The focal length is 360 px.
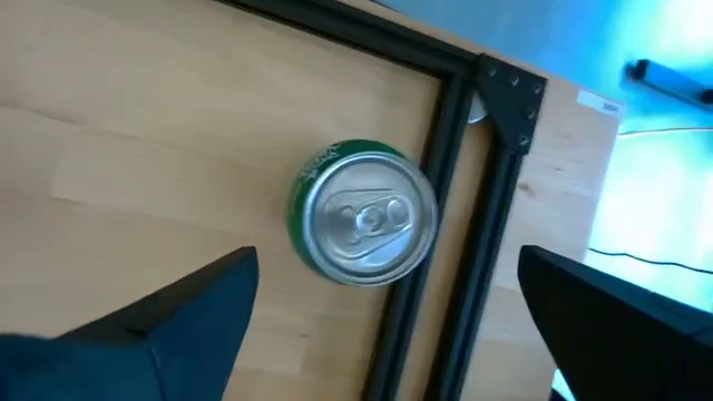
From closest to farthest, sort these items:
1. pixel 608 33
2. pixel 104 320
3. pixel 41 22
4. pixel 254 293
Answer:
pixel 104 320
pixel 254 293
pixel 41 22
pixel 608 33

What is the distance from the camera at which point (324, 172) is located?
5.61 inches

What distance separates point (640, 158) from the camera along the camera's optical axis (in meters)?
1.347

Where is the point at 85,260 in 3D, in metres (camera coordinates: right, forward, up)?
(-0.174, 0.230, -0.039)

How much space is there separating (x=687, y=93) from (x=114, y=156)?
1897 mm

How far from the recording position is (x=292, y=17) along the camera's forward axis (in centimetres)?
24.1

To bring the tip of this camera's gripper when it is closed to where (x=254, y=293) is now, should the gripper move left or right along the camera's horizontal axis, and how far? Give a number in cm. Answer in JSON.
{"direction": "left", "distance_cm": 3.9}

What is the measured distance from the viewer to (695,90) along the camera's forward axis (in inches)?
55.15

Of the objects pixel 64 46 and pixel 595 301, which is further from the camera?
pixel 64 46

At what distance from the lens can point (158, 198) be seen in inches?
9.36

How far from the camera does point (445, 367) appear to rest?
0.956ft

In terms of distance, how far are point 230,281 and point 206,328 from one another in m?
0.012

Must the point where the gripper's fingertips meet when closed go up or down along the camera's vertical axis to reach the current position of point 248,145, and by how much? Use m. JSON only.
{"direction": "up", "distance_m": 0.056}

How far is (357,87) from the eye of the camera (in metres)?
0.264

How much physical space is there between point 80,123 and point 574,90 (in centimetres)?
37.3

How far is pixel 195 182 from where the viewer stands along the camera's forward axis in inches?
9.55

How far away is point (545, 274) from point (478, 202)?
208mm

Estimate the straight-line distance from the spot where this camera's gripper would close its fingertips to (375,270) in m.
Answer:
0.042

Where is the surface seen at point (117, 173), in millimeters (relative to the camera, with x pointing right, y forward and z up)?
(-153, 230, 17)

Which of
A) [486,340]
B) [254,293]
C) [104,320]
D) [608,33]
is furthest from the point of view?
[608,33]

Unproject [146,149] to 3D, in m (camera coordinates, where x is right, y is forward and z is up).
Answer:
(-0.136, 0.233, 0.033)

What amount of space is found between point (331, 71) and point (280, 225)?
0.116 m

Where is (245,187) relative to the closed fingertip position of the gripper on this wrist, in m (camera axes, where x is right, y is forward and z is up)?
(-0.087, 0.142, 0.027)

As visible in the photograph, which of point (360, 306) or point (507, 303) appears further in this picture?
point (507, 303)

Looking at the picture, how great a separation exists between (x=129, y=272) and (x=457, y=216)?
24.1 centimetres

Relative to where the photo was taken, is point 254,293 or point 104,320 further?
point 254,293

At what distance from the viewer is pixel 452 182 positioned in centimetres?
28.9
